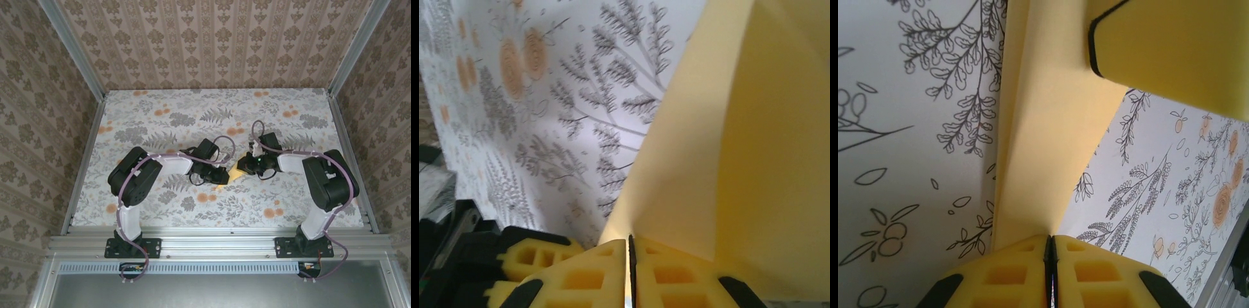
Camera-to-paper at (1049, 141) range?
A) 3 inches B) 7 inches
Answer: A
